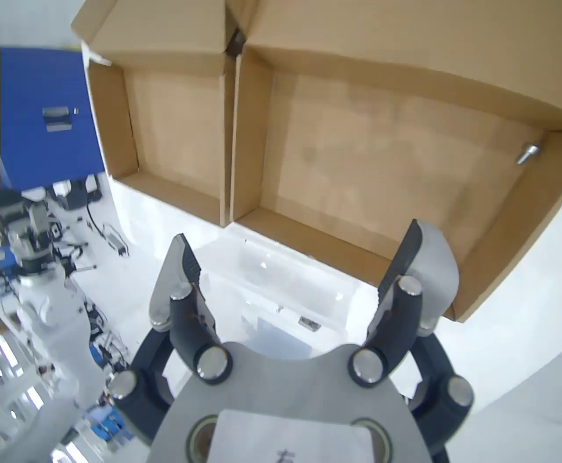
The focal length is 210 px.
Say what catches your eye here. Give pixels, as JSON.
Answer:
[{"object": "small metal bolt", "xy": [527, 153]}, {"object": "clear tray", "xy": [281, 281]}]

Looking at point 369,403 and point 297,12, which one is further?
point 297,12

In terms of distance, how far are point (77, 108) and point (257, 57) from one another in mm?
1331

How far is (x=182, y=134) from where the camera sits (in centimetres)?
37.8

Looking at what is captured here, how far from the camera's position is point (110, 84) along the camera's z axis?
14.28 inches

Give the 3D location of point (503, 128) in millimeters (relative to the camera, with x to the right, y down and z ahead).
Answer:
(212, -93, 198)

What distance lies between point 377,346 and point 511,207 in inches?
10.14

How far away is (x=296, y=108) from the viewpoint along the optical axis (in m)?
0.270

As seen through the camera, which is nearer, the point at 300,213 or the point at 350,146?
the point at 350,146

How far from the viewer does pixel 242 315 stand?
1.727 feet

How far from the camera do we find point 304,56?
20.2cm

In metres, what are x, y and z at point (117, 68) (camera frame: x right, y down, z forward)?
(-0.330, -0.292, 0.363)

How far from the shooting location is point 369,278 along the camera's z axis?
267 mm

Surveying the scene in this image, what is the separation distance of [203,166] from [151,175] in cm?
16.6

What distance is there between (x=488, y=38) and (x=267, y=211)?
301 millimetres

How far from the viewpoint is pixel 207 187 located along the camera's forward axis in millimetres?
401

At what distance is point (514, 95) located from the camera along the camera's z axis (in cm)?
14.6

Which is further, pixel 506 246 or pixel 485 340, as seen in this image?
pixel 485 340
